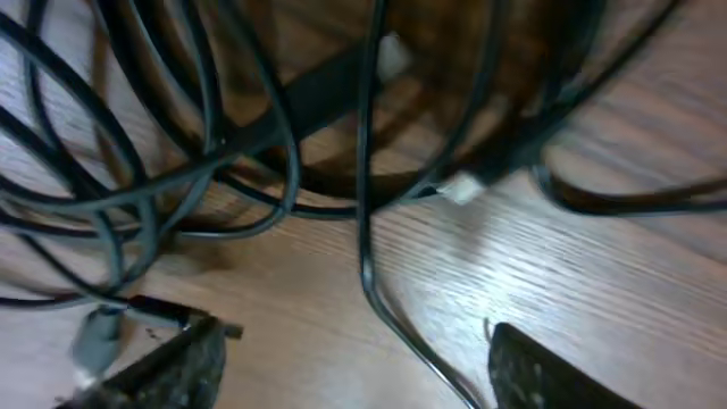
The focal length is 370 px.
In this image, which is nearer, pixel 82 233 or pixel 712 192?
pixel 712 192

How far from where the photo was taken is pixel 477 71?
0.082 metres

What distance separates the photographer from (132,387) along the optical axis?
5.9 cm

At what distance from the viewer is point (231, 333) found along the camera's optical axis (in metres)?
0.135

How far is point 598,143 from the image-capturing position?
8.8cm

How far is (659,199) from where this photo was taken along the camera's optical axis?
0.305 ft

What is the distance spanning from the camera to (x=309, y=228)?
0.109m

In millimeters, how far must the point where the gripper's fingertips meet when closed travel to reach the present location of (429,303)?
33

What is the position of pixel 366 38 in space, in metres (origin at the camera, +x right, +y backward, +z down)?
(0.001, -0.079, -0.036)

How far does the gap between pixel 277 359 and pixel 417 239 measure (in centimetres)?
7.6

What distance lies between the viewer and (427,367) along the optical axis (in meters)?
0.133

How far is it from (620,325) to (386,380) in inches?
3.18

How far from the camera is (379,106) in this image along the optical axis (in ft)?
0.293

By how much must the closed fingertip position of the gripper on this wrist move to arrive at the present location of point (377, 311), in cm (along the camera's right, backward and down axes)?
(0.6, -2.5, 0.0)

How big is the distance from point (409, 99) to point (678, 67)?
0.058 meters

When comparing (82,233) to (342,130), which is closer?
(342,130)

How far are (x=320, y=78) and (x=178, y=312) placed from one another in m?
0.080

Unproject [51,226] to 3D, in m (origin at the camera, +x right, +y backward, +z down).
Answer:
(-0.099, -0.117, 0.007)

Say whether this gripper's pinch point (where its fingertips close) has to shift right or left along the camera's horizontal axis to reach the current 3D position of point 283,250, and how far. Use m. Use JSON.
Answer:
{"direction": "left", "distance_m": 0.024}

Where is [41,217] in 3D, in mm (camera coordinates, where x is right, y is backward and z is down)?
(-102, -117, 5)

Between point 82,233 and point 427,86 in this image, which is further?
point 82,233

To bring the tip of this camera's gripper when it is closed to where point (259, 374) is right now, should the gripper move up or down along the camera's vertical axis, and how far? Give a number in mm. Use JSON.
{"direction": "down", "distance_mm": 33}

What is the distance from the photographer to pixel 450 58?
0.271 ft

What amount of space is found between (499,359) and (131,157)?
0.104 meters

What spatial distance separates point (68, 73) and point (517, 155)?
0.105 m
